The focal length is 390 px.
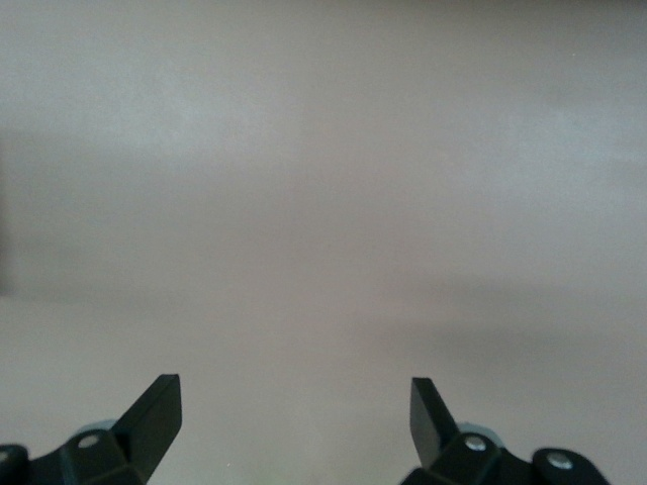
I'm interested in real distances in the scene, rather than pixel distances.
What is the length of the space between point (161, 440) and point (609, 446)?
0.765 m

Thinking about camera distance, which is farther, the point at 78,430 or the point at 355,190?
the point at 78,430

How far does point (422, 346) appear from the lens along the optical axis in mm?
611

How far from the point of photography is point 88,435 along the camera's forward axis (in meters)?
0.109

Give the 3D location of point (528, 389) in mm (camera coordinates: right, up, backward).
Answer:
(322, -232, -619)

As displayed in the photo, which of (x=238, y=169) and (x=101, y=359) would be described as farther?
(x=101, y=359)

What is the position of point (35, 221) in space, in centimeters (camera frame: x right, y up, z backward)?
(-44.3, 3.4, -59.2)

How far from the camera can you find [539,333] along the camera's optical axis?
0.603m

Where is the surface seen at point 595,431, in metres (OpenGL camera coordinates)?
(0.438, -0.305, -0.628)

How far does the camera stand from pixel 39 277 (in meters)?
0.606

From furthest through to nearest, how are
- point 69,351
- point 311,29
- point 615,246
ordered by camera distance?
point 69,351 → point 615,246 → point 311,29

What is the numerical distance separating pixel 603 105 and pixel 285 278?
51.7cm

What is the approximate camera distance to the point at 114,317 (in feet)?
2.017

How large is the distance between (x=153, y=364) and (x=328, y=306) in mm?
299

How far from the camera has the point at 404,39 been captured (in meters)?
0.536

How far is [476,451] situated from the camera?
100mm

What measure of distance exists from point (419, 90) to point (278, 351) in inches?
17.41

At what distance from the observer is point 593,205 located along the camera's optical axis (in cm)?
56.8

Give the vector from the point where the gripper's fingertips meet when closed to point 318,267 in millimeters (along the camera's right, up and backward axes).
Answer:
(0, 25, -429)

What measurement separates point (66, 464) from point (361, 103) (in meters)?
0.533

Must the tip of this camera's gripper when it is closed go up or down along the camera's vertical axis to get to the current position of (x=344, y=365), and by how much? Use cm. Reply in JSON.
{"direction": "down", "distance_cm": 13.2}

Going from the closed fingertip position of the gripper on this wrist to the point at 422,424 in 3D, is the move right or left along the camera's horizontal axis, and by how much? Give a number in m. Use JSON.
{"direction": "right", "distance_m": 0.043}

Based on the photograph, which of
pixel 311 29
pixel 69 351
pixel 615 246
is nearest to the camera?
pixel 311 29

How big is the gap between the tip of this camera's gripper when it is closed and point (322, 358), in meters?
0.470

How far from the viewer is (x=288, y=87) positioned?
55.1 cm

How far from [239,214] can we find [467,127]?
353 mm
